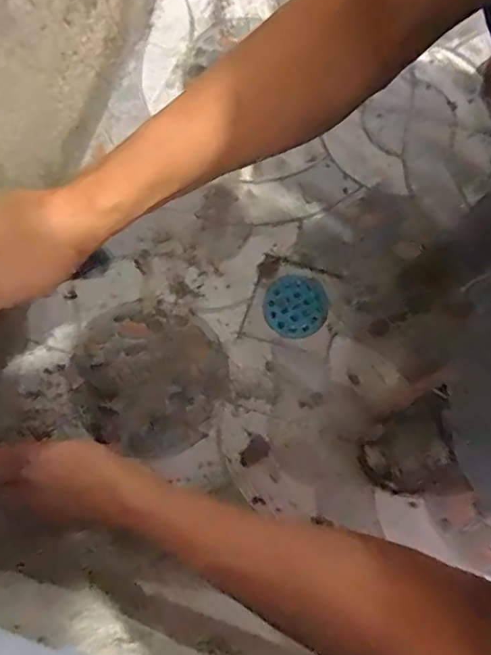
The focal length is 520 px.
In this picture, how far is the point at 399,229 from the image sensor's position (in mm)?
612

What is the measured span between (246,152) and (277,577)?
282 millimetres

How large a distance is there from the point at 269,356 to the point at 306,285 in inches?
3.75

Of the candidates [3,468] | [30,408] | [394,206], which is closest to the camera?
[3,468]

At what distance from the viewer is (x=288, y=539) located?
1.118 ft

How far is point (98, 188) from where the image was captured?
1.085ft

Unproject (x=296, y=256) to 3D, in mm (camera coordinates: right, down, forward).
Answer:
(61, -82, 611)

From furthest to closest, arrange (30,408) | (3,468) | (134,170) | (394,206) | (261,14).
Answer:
1. (261,14)
2. (394,206)
3. (30,408)
4. (3,468)
5. (134,170)

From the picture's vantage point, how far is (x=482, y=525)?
51.8cm

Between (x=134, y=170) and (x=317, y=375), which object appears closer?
(x=134, y=170)

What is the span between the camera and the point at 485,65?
64.7cm

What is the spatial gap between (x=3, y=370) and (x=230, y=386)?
0.813 ft

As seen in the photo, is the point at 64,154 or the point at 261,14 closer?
the point at 64,154

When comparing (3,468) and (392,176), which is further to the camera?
(392,176)

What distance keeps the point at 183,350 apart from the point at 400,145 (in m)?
0.365

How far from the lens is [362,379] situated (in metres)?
0.565

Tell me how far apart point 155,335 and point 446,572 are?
1.264 feet

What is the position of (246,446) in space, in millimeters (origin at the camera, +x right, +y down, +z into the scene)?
(2, 130, 554)

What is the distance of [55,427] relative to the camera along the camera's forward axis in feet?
1.812

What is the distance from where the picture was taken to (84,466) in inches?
14.64

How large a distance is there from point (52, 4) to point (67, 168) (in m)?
0.160

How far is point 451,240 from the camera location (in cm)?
59.6

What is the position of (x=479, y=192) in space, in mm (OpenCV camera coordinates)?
(277, -158, 610)
